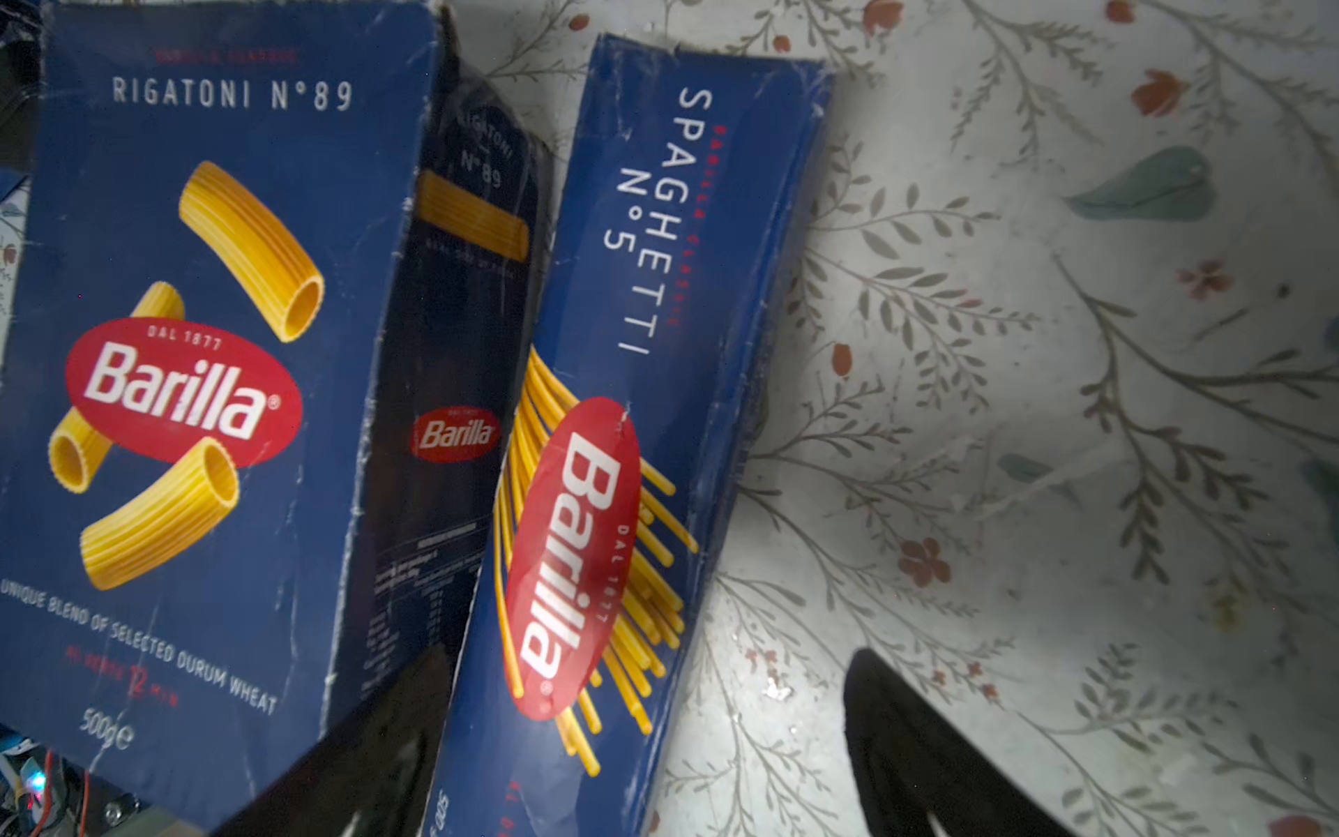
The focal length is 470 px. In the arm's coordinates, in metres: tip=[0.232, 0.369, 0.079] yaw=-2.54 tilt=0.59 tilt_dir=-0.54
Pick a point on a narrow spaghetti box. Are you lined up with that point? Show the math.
Narrow spaghetti box: pixel (694, 146)
Spot straight below the gripper: (674, 615)
Offset right in the image ≈ 0.009 m
Offset up in the image ≈ 0.117 m
Image right, in the arm's axes = (cos(yaw), sin(yaw)) = (cos(-2.54), sin(-2.54)) = (-0.824, -0.566)
Image up, in the arm's axes = (-sin(yaw), cos(yaw)) = (0.566, -0.824)
Move = offset right × image right + offset up × image up = 0.009 × (-0.824, -0.566) + 0.117 × (0.566, -0.824) = (0.059, -0.102) m
New position = tip + move = (0.232, 0.369) + (0.059, -0.102) = (0.291, 0.267) m
Length of the move = √(0.059² + (-0.102)²) = 0.118 m
Lined up (within 0.02 m)? 0.118 ≥ 0.02, so no
